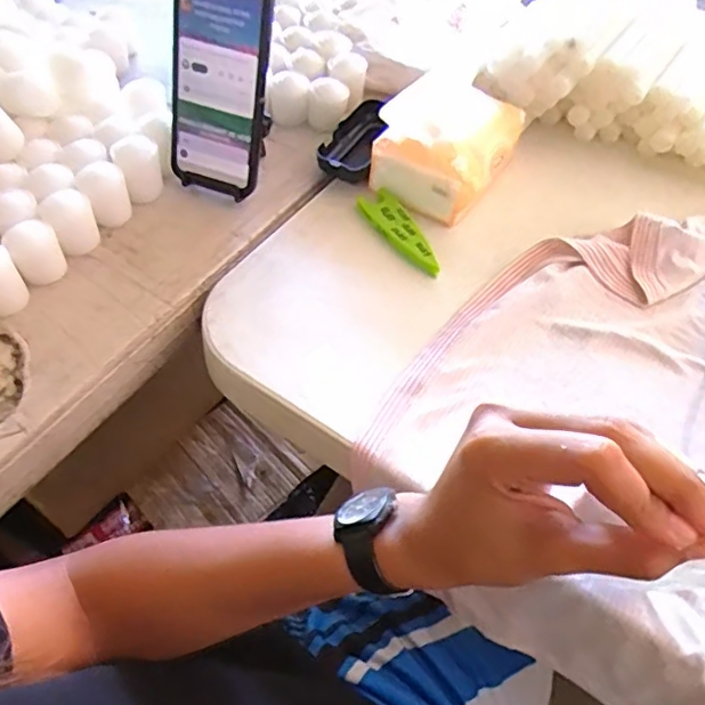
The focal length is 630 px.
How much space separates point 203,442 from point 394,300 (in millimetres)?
509

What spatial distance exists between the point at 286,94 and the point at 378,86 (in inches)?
3.83

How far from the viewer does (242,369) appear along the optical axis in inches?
18.37

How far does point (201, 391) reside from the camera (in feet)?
2.820

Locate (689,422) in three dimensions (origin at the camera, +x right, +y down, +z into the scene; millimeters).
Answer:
(234, 49, 451)

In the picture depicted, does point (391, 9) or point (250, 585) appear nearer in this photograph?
point (250, 585)

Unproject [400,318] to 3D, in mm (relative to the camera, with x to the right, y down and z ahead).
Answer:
(37, -26, 490)

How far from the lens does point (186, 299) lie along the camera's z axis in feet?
1.642

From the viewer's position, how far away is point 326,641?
18.68 inches

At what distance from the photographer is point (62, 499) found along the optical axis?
72.1 centimetres

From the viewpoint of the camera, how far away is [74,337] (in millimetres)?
468

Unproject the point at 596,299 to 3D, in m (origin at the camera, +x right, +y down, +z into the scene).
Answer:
(0.192, -0.041, 0.511)

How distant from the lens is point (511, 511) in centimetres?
24.9

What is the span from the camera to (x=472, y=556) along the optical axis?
0.271 metres

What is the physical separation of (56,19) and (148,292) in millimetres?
374

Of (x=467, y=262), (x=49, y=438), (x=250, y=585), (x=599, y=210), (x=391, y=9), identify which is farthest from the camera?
(x=391, y=9)

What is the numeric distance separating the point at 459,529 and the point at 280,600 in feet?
0.378

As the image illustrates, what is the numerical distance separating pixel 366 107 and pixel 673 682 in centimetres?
53.6

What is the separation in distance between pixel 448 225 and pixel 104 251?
0.296 metres

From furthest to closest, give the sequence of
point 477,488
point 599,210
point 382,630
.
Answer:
1. point 599,210
2. point 382,630
3. point 477,488

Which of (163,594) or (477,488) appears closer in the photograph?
(477,488)

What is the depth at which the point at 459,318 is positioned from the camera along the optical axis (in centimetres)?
49.4

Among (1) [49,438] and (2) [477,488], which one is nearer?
(2) [477,488]
